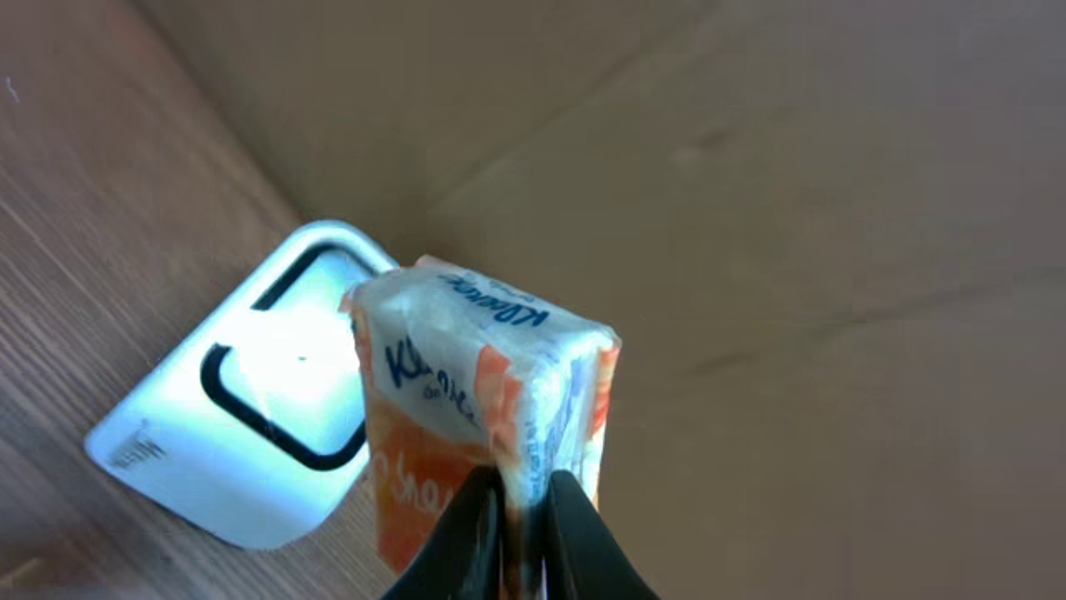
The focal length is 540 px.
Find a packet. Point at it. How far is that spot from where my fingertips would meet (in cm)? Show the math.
Where the fingertips would meet: pixel (526, 496), depth ≈ 9.5 cm
Packet: pixel (487, 365), depth ≈ 8.8 cm
Forward = object depth - fingertip depth = 8.8 - 9.5 = -0.7 cm
Right of the fingertips ≈ -0.6 cm
Down from the fingertips ≈ -2.4 cm
Distance = sqrt(forward^2 + right^2 + down^2) = sqrt((-0.7)^2 + (-0.6)^2 + (-2.4)^2) = 2.6 cm
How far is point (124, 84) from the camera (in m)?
0.286
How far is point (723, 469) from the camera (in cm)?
29.6
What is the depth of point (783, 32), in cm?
19.4
